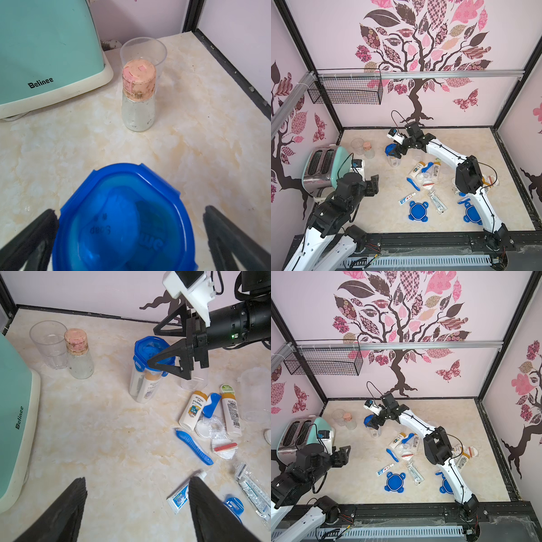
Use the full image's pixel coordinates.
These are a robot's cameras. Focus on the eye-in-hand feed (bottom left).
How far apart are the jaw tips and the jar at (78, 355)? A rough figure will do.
about 33 cm

